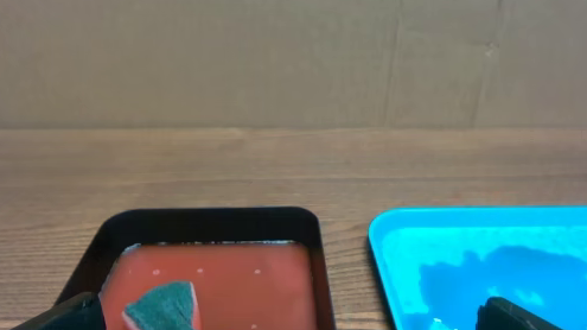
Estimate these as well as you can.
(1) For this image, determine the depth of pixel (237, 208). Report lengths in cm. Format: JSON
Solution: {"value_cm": 34.7}
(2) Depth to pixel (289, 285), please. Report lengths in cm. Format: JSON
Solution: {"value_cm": 31.4}
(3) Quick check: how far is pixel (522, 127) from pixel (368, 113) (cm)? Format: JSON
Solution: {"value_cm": 25.2}
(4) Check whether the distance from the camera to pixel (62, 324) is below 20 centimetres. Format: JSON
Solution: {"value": true}
